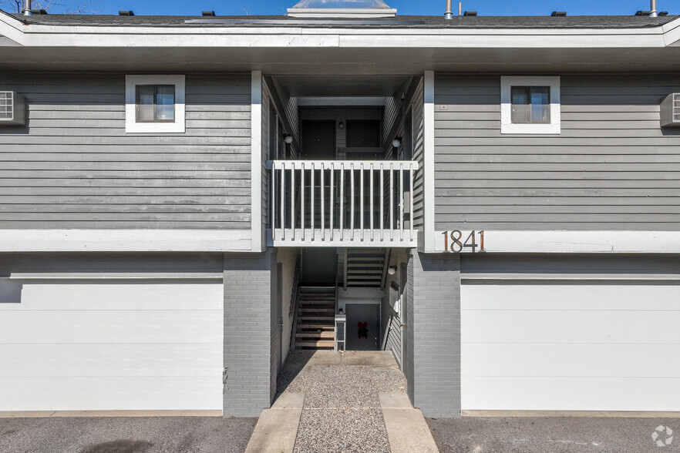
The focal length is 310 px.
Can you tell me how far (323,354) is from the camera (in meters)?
6.17

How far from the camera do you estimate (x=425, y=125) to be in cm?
407

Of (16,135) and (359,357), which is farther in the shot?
(359,357)

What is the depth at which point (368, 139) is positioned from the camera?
898cm

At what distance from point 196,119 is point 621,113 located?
5540mm

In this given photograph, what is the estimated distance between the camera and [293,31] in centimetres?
369

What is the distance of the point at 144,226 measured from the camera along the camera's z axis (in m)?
3.99

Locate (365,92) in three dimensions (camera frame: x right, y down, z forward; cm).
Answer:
(45, -235, 544)

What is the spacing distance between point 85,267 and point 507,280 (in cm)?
560

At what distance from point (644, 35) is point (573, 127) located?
114 centimetres

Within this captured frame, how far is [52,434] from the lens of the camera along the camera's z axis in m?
3.72

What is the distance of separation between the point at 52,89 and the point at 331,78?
3.69 metres

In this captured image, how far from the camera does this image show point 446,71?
409cm

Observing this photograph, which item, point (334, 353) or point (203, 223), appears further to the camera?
point (334, 353)

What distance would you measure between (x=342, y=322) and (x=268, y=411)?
129 inches

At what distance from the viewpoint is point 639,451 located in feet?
11.3

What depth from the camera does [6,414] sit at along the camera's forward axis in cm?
409

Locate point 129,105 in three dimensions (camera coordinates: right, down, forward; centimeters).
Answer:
(-271, -156, 402)

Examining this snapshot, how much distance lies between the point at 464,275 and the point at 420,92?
8.34ft

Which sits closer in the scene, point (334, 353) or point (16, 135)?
point (16, 135)

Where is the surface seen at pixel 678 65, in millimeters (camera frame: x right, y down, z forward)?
(4316, -2062, 3975)
